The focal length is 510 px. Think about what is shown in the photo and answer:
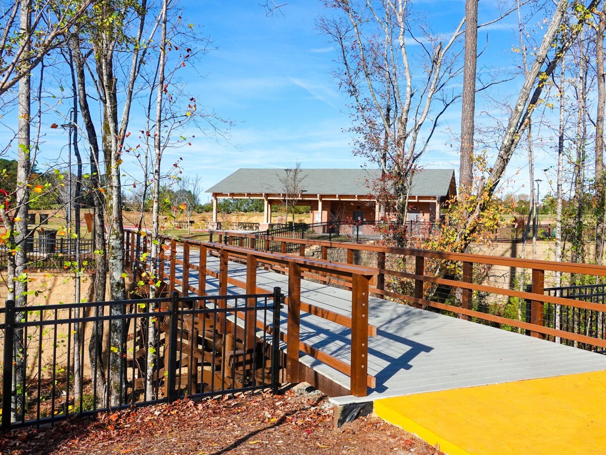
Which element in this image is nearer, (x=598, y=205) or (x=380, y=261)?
(x=380, y=261)

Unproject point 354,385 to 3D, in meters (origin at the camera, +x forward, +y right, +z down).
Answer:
(4.47, 0.46, 1.39)

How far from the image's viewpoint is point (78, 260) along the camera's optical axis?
11.5 m

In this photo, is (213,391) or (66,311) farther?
(66,311)

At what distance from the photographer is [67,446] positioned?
4.44 metres

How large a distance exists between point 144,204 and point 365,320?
762cm

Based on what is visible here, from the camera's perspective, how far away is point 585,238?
866 inches

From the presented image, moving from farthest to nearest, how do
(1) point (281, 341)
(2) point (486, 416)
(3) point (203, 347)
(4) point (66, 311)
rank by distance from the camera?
1. (4) point (66, 311)
2. (1) point (281, 341)
3. (3) point (203, 347)
4. (2) point (486, 416)

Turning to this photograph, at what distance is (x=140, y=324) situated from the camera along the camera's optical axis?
11.1 metres

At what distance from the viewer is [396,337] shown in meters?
6.71

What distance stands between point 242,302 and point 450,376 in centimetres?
485

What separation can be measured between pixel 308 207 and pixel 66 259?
36189 mm

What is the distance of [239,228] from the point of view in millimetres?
39414

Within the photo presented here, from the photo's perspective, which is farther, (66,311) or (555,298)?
(66,311)

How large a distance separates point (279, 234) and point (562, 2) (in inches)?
854

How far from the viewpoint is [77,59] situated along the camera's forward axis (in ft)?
36.9

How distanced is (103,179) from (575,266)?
10.4m

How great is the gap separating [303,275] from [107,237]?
4.52 metres

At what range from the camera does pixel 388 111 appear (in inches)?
619

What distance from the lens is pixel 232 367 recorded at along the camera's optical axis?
5.54 metres

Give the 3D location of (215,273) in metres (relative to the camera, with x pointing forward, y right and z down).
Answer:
(10.74, -1.80, 0.95)

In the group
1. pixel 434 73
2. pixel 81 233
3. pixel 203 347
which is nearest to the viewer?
pixel 203 347

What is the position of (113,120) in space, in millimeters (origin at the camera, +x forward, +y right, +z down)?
(9723, -3477, -1981)
